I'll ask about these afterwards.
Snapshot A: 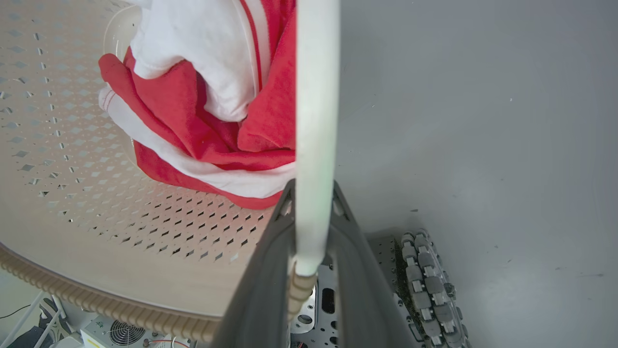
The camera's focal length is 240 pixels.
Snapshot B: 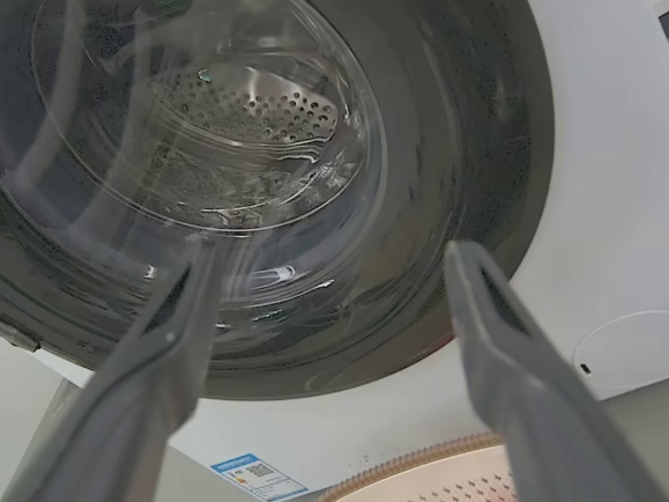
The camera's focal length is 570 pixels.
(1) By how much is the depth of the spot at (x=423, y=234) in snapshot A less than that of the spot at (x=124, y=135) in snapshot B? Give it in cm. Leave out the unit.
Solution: 6.6
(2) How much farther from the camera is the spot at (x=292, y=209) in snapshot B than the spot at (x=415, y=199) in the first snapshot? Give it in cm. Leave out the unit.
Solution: 6.8
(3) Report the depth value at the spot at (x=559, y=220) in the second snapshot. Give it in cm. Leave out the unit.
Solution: 43.3
